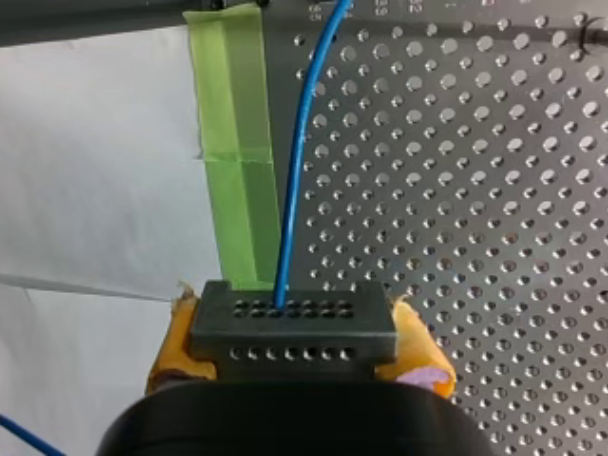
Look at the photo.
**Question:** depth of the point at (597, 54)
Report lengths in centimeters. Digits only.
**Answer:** 33.0

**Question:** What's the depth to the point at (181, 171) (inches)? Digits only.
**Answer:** 16.2

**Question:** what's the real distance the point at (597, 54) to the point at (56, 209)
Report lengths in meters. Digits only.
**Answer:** 0.391

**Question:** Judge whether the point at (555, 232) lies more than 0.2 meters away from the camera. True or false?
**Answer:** true

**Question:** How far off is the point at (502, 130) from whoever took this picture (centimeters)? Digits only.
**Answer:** 35.8

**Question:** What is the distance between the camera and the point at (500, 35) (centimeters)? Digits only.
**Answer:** 33.7

